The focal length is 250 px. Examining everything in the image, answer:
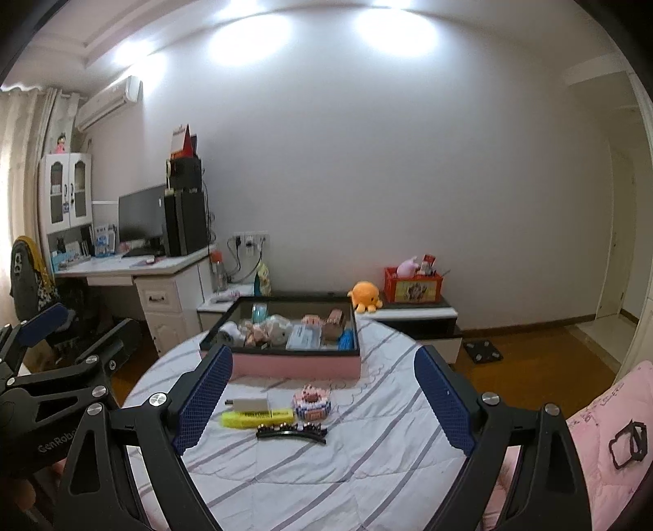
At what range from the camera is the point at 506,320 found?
162.4cm

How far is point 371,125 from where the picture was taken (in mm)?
1297

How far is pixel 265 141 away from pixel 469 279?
1.636m

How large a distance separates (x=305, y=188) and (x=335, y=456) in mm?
1419

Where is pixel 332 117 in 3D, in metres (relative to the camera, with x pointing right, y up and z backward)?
(0.067, 0.984, -1.296)

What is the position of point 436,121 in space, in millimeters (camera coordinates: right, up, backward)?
(737, 1006, -1252)

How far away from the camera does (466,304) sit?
1.601 meters

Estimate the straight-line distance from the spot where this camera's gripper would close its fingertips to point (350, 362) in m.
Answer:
0.272

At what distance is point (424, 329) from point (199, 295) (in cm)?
127.4

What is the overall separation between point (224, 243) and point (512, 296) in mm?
2182

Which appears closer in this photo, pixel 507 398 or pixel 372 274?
pixel 507 398

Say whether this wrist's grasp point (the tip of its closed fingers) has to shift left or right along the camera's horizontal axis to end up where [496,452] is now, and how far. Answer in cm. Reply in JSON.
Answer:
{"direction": "right", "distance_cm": 4.8}

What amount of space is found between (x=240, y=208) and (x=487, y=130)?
69.79 inches

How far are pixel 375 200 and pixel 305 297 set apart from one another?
3.456ft

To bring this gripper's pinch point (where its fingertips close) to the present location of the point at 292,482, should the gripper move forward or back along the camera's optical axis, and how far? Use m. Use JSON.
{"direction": "forward", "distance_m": 0.081}

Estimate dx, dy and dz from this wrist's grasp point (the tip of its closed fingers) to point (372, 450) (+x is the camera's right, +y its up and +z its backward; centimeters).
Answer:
(6.0, -17.0, -12.2)

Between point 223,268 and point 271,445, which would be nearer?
point 271,445

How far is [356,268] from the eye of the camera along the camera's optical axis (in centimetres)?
157.1

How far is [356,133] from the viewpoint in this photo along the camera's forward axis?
132.0 cm

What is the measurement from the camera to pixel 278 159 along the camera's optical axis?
1393mm

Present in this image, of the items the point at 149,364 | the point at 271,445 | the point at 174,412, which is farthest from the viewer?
the point at 149,364

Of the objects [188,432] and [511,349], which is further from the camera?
[511,349]

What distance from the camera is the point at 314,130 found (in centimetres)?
132.9

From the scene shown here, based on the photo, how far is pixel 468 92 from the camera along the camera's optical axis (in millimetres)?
1144

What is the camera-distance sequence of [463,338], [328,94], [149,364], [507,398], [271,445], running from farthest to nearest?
[463,338] > [149,364] > [328,94] > [507,398] > [271,445]

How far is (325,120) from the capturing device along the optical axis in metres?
1.306

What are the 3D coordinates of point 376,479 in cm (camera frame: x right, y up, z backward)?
(6.1, -22.0, -20.8)
